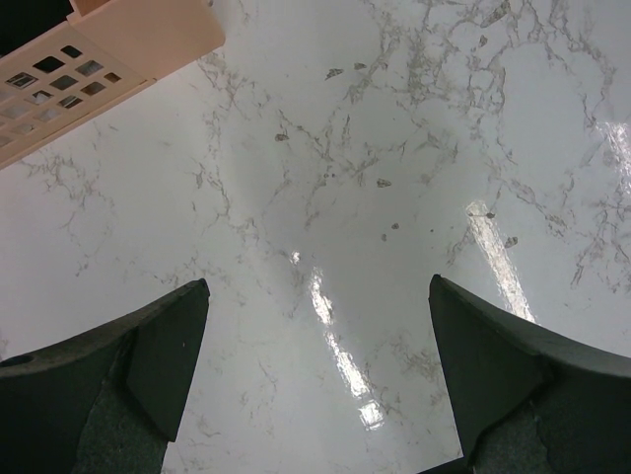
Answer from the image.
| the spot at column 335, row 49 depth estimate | 29.3 cm |
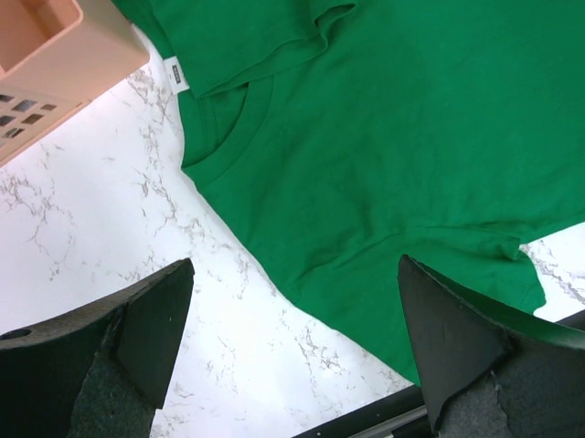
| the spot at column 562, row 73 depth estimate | 28.2 cm |
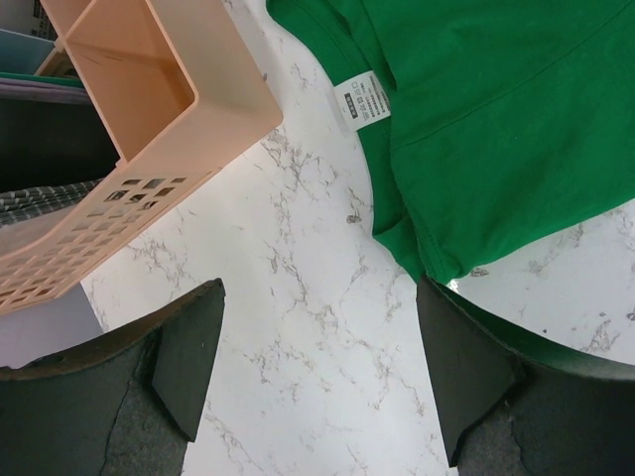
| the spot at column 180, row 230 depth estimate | 32.3 cm |
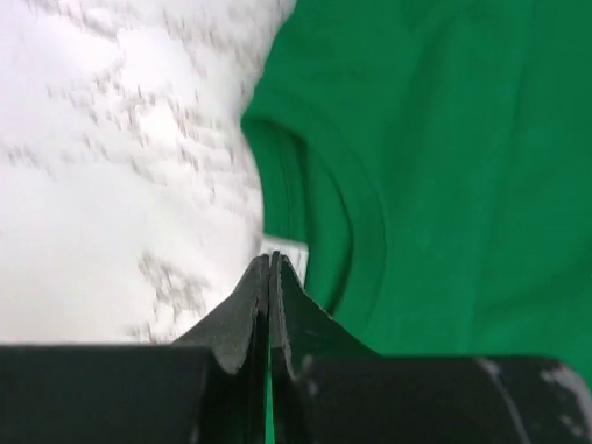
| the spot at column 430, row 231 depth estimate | 27.8 cm |
